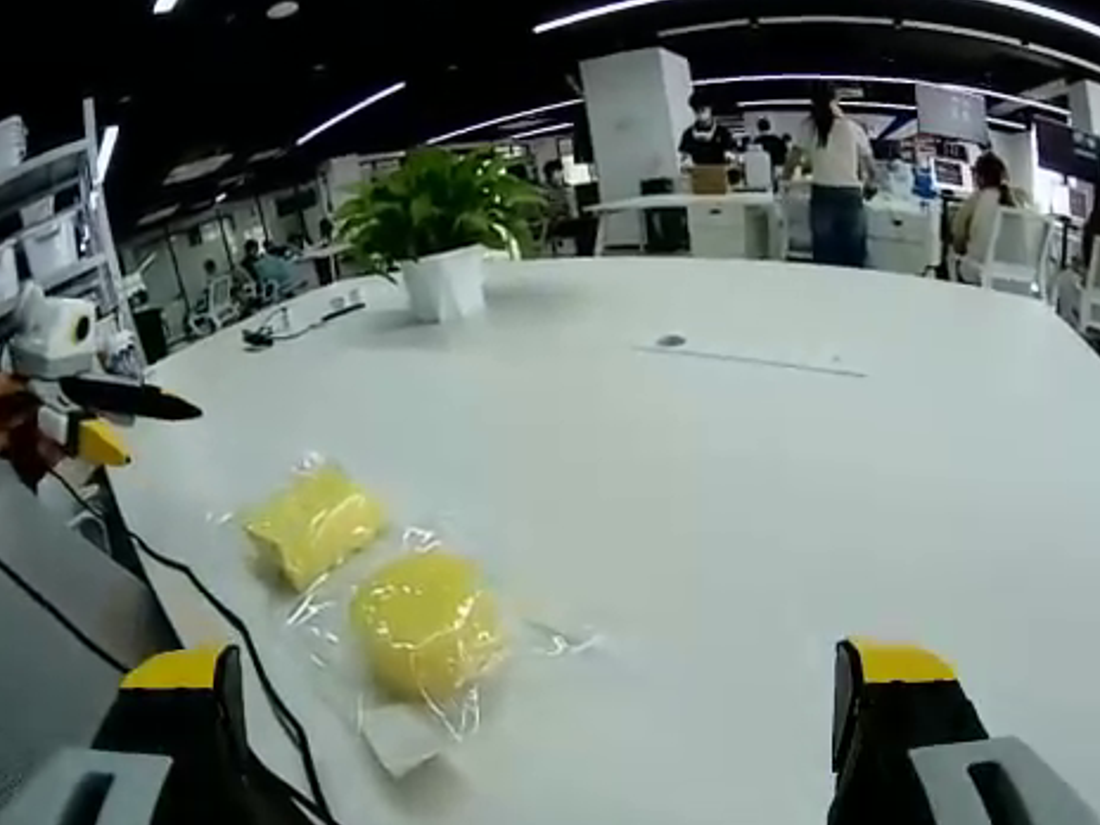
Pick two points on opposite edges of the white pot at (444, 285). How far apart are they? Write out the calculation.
Actual size: about 13.8 cm
Opposite edges: (406, 284), (482, 284)
Apparent size = 482 - 406 = 76 px
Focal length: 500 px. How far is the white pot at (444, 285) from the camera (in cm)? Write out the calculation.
Distance = focal length * actual size / apparent size = 500 * 13.8 / 76 = 90.8 cm
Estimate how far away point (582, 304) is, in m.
0.84
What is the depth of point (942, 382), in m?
0.41
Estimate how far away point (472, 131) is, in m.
5.45
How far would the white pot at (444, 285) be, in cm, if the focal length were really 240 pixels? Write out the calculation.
Distance = focal length * actual size / apparent size = 240 * 13.8 / 76 = 43.6 cm
